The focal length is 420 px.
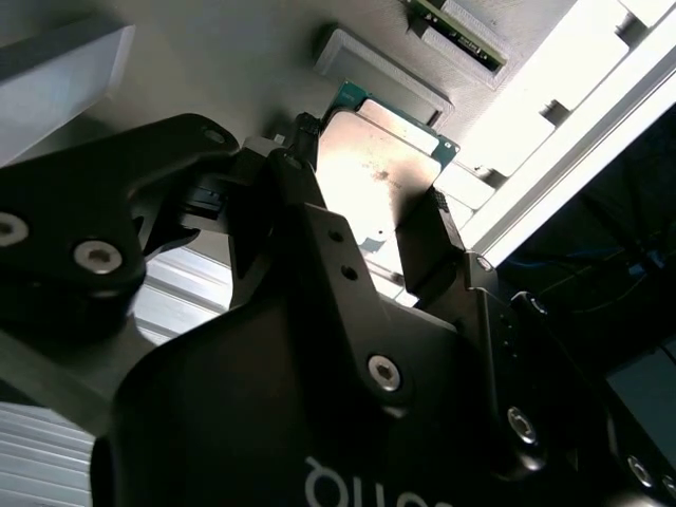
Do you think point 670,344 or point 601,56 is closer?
point 601,56

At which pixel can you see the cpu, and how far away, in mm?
[379,181], 149 mm

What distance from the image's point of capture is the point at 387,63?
6.46 inches

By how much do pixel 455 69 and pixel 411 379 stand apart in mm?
146

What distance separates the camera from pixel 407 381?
6.9 centimetres

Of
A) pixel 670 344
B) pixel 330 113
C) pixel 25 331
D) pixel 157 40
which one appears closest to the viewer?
pixel 25 331

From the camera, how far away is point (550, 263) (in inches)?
49.42

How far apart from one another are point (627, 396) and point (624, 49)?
120.2 cm

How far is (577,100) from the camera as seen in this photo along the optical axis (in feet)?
0.616

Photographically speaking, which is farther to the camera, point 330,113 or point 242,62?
point 242,62

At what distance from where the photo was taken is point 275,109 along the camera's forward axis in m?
0.182

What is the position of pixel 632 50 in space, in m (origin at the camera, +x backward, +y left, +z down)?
(-0.175, -0.125, -0.085)

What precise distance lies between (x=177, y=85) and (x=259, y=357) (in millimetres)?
148

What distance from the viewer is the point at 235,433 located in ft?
0.188

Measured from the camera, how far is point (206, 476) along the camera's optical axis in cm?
5.1

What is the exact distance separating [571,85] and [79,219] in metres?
0.199

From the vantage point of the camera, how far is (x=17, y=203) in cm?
6.4

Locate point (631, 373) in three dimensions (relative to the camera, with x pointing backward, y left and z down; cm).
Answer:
(-106.5, -76.0, 31.3)
